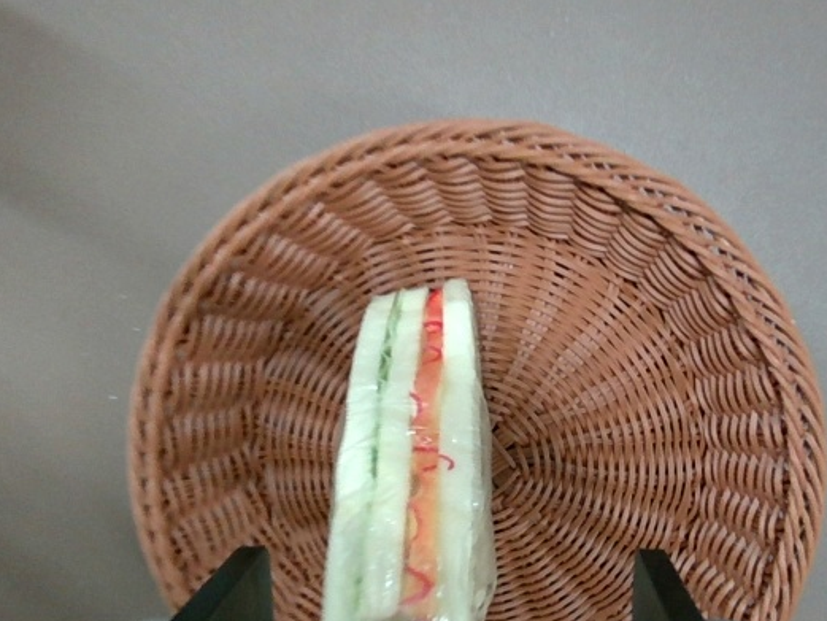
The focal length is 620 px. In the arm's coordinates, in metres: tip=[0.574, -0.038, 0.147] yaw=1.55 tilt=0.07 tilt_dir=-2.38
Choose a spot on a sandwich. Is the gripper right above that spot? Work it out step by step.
Sandwich: pixel (411, 480)
Going straight down, the gripper lands at: (475, 492)
Error right in the picture ≈ -0.021 m
Error up in the picture ≈ 0.006 m
Picture right, in the arm's axes = (cos(yaw), sin(yaw)) = (cos(1.55), sin(1.55)) = (0.021, 1.000)
Picture up, in the arm's axes = (-sin(yaw), cos(yaw)) = (-1.000, 0.021)
Move = error right × picture right + error up × picture up = -0.021 × (0.021, 1.000) + 0.006 × (-1.000, 0.021) = (-0.006, -0.021) m
Target = tip + move = (0.574, -0.038) + (-0.006, -0.021) = (0.568, -0.059) m
Distance to move = √((-0.006)² + (-0.021)²) = 0.022 m
Lined up (within 0.02 m)? 0.022 ≥ 0.02, so no
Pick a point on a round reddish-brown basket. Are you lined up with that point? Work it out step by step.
Round reddish-brown basket: pixel (657, 370)
Going straight down, the gripper lands at: (475, 492)
Error right in the picture ≈ 0.079 m
Error up in the picture ≈ 0.033 m
Picture right, in the arm's axes = (cos(yaw), sin(yaw)) = (cos(1.55), sin(1.55)) = (0.021, 1.000)
Picture up, in the arm's axes = (-sin(yaw), cos(yaw)) = (-1.000, 0.021)
Move = error right × picture right + error up × picture up = 0.079 × (0.021, 1.000) + 0.033 × (-1.000, 0.021) = (-0.031, 0.080) m
Target = tip + move = (0.574, -0.038) + (-0.031, 0.080) = (0.543, 0.042) m
Distance to move = √((-0.031)² + 0.080²) = 0.086 m
Lined up (within 0.02 m)? 0.086 ≥ 0.02, so no
